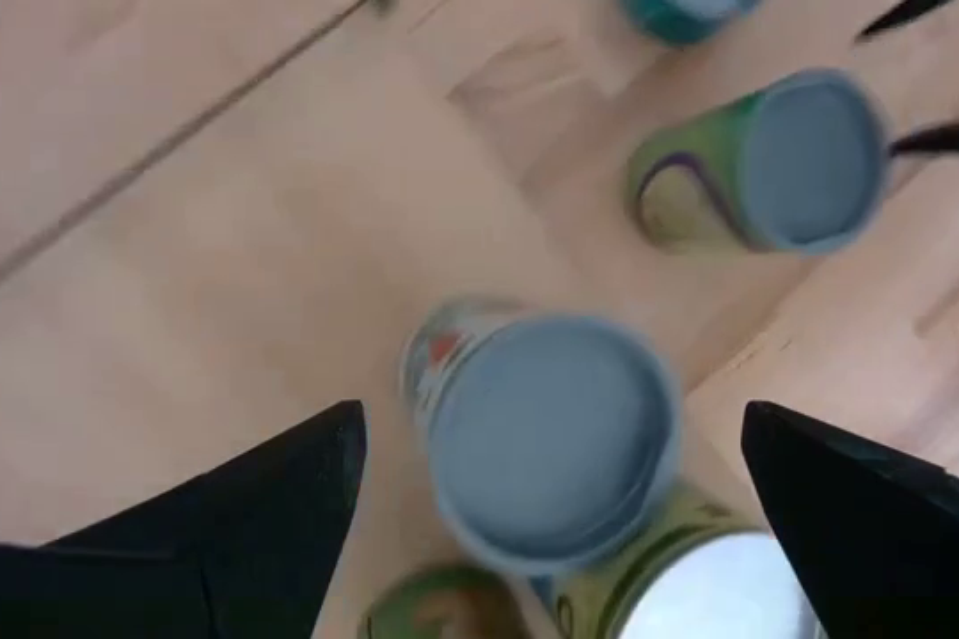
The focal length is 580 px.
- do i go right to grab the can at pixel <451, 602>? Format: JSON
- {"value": false}
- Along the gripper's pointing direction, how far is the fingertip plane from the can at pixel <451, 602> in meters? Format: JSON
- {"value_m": 0.055}
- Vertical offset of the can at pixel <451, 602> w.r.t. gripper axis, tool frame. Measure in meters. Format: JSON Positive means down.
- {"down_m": 0.103}
